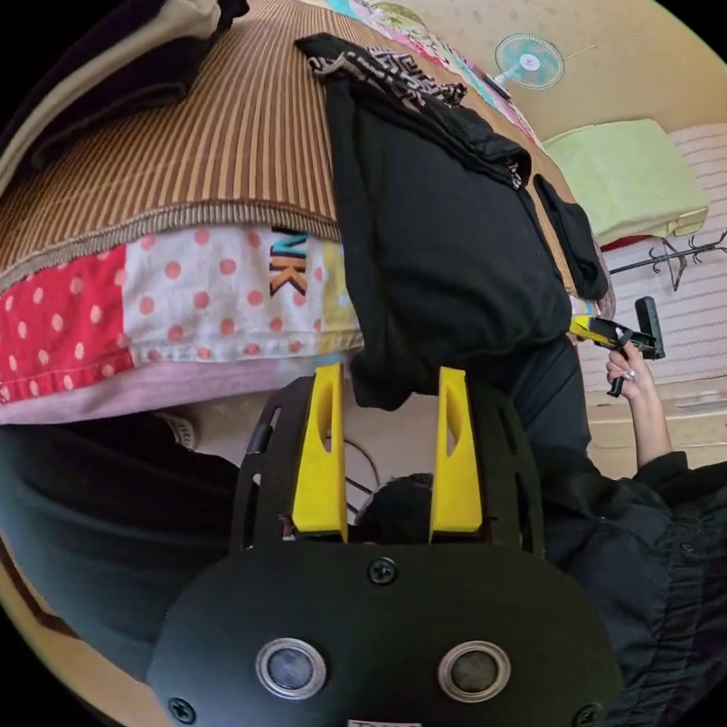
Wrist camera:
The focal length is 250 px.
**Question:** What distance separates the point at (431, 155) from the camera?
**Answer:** 257 millimetres

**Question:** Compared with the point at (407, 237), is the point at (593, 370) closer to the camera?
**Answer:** no

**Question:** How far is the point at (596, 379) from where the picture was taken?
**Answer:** 2021 millimetres

